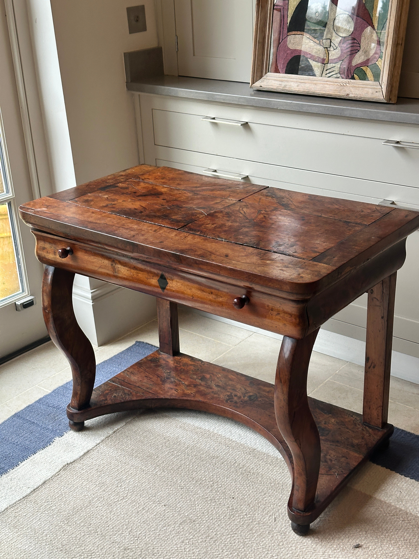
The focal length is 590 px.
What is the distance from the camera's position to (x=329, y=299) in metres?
1.42

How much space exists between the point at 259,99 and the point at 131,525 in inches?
61.2

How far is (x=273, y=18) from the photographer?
2324 millimetres

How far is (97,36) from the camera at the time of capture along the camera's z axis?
2.44m

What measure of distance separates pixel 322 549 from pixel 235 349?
110 cm

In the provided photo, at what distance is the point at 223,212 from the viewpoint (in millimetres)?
1689

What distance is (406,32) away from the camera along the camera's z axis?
7.02 ft

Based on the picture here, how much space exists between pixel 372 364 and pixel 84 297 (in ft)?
4.40

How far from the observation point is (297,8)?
2.26 meters

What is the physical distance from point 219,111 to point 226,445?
131 centimetres

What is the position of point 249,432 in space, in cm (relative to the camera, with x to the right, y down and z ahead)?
(14, 54, 210)

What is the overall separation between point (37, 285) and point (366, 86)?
1.62 metres

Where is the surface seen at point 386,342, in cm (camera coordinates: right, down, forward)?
(53, 19, 179)

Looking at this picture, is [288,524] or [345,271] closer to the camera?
[345,271]

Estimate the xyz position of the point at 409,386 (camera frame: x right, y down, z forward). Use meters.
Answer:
(0.79, 0.42, 2.33)

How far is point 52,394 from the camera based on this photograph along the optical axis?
234 centimetres

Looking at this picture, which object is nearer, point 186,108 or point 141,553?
point 141,553

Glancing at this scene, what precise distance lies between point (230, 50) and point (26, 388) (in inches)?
65.6

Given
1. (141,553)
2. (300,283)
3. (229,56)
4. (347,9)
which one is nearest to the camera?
(300,283)

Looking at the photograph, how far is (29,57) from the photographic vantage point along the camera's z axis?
234 centimetres

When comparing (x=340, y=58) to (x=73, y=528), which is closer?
(x=73, y=528)

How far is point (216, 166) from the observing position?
2.54m

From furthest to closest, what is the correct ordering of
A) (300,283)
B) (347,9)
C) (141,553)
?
(347,9), (141,553), (300,283)
